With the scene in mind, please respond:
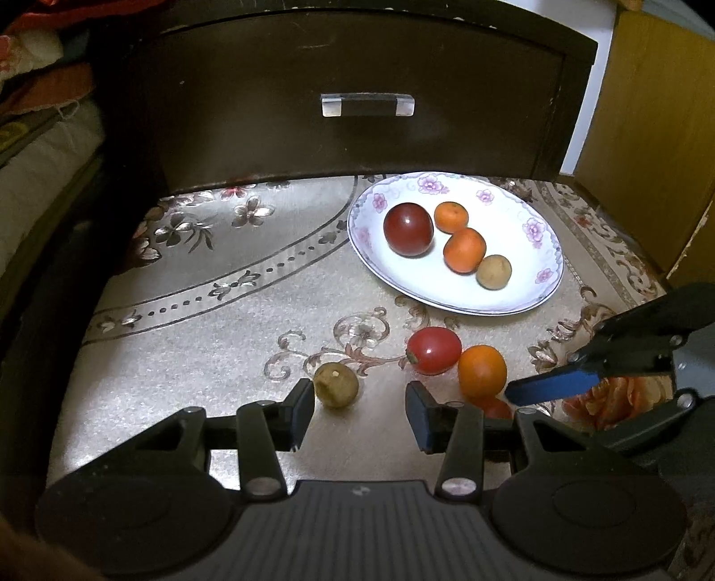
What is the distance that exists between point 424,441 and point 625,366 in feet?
0.381

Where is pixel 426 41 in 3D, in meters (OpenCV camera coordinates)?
(0.064, -0.257, 0.238)

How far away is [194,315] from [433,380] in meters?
0.177

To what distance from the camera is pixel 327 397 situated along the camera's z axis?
0.179m

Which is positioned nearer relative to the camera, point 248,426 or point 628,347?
point 248,426

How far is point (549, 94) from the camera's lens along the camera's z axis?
0.925 feet

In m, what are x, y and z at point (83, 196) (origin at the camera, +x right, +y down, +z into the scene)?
(-0.270, -0.110, 0.227)

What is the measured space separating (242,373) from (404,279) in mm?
133

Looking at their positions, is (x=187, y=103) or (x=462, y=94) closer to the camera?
(x=187, y=103)

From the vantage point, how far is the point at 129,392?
180mm

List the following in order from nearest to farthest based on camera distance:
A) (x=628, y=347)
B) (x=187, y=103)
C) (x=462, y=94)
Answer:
(x=628, y=347)
(x=187, y=103)
(x=462, y=94)

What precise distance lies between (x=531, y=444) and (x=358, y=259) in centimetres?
22.0

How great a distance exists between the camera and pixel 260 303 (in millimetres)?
239

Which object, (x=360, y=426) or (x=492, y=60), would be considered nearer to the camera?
(x=360, y=426)

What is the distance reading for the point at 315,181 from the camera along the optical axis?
339mm

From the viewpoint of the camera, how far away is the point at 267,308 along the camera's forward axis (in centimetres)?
23.6

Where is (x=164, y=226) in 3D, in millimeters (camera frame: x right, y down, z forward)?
(-202, -85, 294)

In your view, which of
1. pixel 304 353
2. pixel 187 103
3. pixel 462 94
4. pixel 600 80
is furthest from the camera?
pixel 600 80

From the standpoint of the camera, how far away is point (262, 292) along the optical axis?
0.246m

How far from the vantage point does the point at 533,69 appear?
258mm

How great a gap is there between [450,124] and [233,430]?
35.3cm

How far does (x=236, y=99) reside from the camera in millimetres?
259

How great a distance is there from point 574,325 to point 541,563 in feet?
0.822
